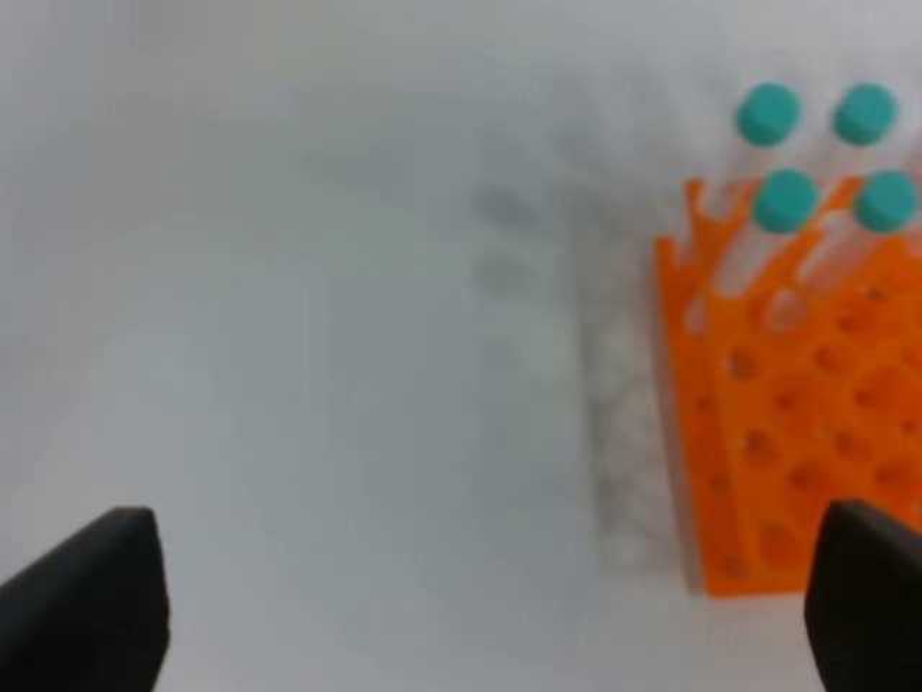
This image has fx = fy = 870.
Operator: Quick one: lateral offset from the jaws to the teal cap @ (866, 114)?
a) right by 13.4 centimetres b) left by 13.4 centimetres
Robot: a
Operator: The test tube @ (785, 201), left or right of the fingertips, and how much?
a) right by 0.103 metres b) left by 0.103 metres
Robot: a
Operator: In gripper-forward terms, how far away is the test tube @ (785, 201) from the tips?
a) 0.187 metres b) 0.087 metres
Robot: a
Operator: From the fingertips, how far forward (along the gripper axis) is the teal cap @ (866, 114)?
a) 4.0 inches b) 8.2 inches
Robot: b
